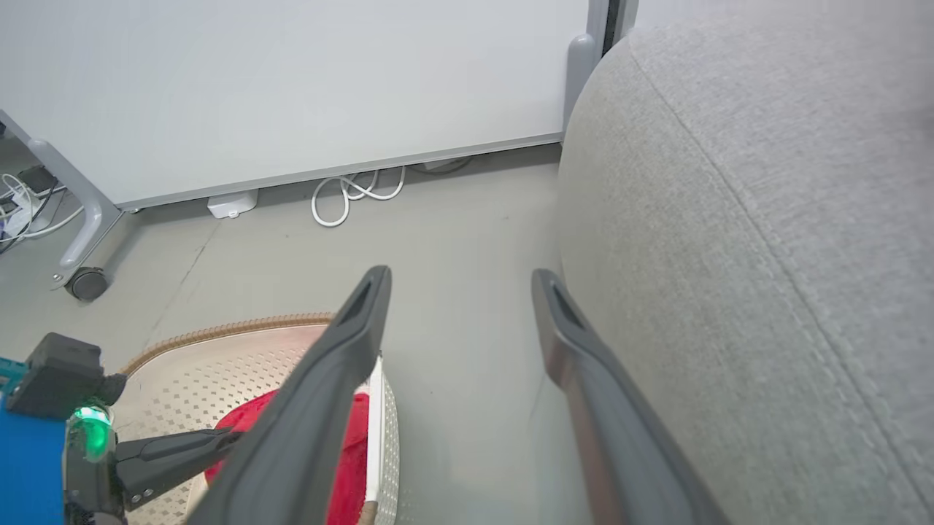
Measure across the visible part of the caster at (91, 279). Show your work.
Real size ≈ 6.5 cm
Edge pixels: (77, 298), (100, 268)
Size in the image = √((100 - 77)² + (298 - 268)²) = 38 px
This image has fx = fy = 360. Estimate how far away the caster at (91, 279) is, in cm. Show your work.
Distance from the camera = focal length × real size / size in the image = 360 × 6.5 / 38 = 61.6 cm
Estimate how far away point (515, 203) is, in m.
0.658
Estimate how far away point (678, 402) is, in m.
0.158
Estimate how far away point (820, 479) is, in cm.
10.0
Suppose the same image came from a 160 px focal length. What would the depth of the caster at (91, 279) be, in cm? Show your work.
Distance from the camera = focal length × real size / size in the image = 160 × 6.5 / 38 = 27.4 cm
